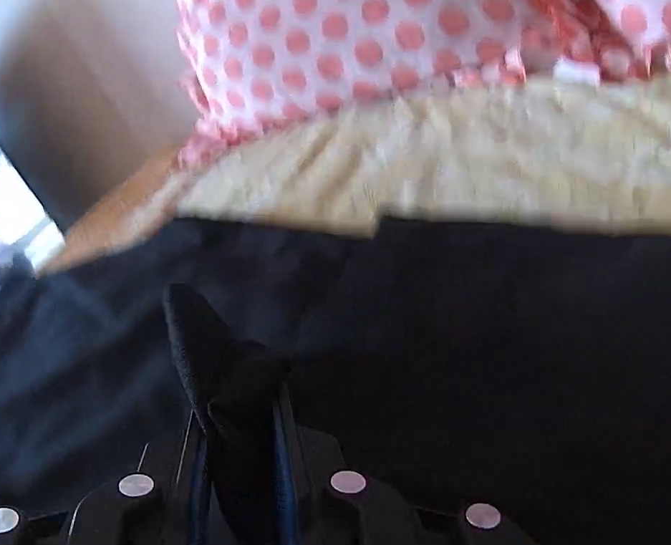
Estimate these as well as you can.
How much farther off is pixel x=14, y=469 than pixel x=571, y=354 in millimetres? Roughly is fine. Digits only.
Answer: 50
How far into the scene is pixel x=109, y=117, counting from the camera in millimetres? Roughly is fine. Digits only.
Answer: 753
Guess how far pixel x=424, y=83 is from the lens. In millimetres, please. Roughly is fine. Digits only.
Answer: 380
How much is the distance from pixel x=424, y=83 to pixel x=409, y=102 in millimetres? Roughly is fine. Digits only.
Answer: 26
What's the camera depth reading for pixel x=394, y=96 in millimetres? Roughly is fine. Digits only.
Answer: 404
